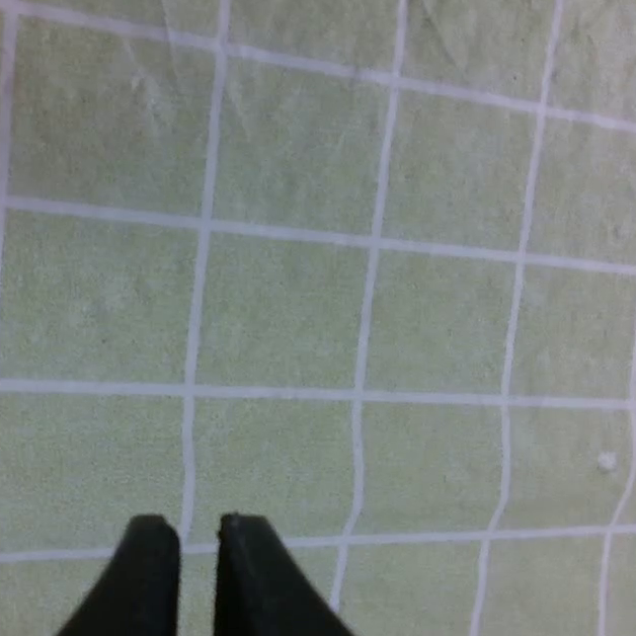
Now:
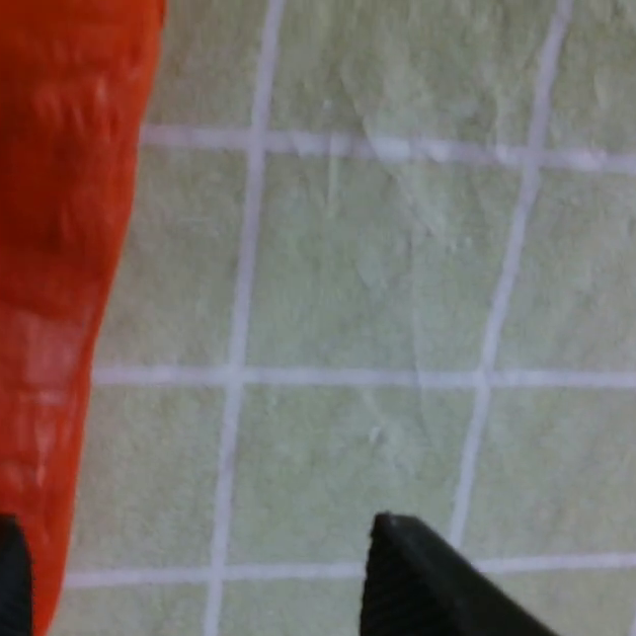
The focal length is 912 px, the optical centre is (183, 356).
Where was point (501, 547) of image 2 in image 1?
[249, 213]
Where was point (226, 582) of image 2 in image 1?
[10, 214]
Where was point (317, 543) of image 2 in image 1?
[91, 185]
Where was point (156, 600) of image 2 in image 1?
out of view
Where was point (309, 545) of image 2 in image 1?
[84, 187]
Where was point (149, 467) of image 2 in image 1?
out of view
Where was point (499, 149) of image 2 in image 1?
out of view
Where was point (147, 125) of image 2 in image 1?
out of view
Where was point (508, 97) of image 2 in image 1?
out of view
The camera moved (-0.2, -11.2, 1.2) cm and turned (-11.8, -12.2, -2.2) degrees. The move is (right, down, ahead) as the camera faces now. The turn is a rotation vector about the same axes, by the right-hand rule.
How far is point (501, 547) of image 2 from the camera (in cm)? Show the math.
In image 1: (249, 213)
Lens distortion: small
Corrected for the turn = (249, 213) rotated by (11.8, 12.2, 2.2) degrees = (471, 7)
Shift in y = 7 - 547 = -540 px
Pixels from centre = 7 - 356 = -349 px
Depth = (focal length × move down - pixels from centre × move ahead) / shift = (912 × (-11.2) - (-349) × 1.2) / (-540) = (-10214.4 - (-418.8)) / (-540) = -9795.6 / (-540) = 18.1 cm
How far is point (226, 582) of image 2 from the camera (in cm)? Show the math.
In image 1: (10, 214)
Lens distortion: small
Corrected for the turn = (10, 214) rotated by (11.8, 12.2, 2.2) degrees = (212, 13)
Shift in y = 13 - 582 = -569 px
Pixels from centre = 13 - 356 = -343 px
Depth = (focal length × move down - pixels from centre × move ahead) / shift = (912 × (-11.2) - (-343) × 1.2) / (-569) = (-10214.4 - (-411.6)) / (-569) = -9802.8 / (-569) = 17.2 cm
